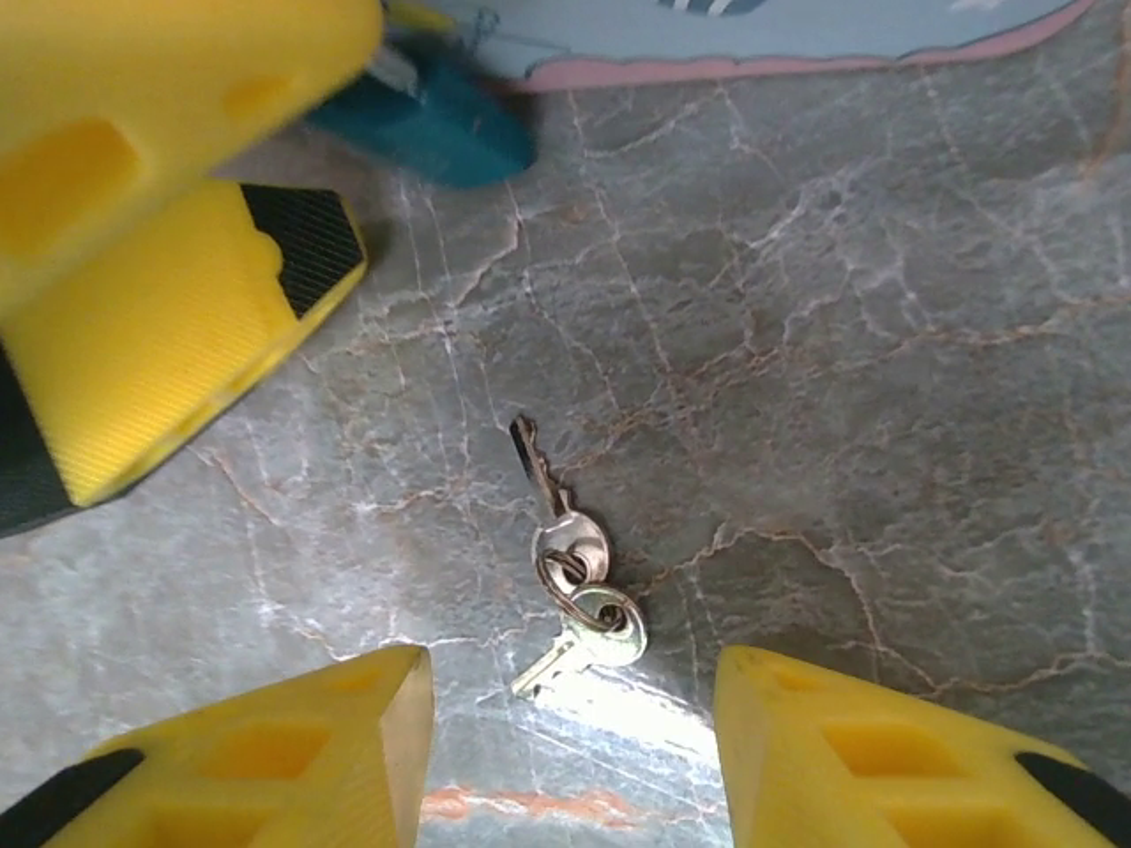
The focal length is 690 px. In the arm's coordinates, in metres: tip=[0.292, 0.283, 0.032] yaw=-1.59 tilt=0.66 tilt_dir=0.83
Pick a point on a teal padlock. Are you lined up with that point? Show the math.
Teal padlock: pixel (442, 138)
Where the gripper would land if lowered vertically: (626, 641)
Error right in the picture: about -0.019 m
Error up in the picture: about 0.075 m
Picture right, in the arm's axes = (cos(yaw), sin(yaw)) = (cos(-1.59), sin(-1.59)) = (-0.019, -1.000)
Picture up, in the arm's axes = (-sin(yaw), cos(yaw)) = (1.000, -0.019)
Move = error right * picture right + error up * picture up = -0.019 * (-0.019, -1.000) + 0.075 * (1.000, -0.019) = (0.075, 0.018) m
Target = tip + move = (0.292, 0.283) + (0.075, 0.018) = (0.367, 0.301) m
Length of the move = sqrt(0.075^2 + 0.018^2) = 0.077 m
Lined up (within 0.02 m)? 0.077 >= 0.02, so no
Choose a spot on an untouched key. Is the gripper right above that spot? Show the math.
Untouched key: pixel (562, 529)
Where the gripper would land if lowered vertically: (626, 641)
Error right in the picture: about -0.011 m
Error up in the picture: about 0.017 m
Picture right, in the arm's axes = (cos(yaw), sin(yaw)) = (cos(-1.59), sin(-1.59)) = (-0.019, -1.000)
Picture up, in the arm's axes = (-sin(yaw), cos(yaw)) = (1.000, -0.019)
Move = error right * picture right + error up * picture up = -0.011 * (-0.019, -1.000) + 0.017 * (1.000, -0.019) = (0.017, 0.011) m
Target = tip + move = (0.292, 0.283) + (0.017, 0.011) = (0.309, 0.294) m
Length of the move = sqrt(0.017^2 + 0.011^2) = 0.02025 m
Lined up (within 0.02 m)? 0.02025 >= 0.02, so no
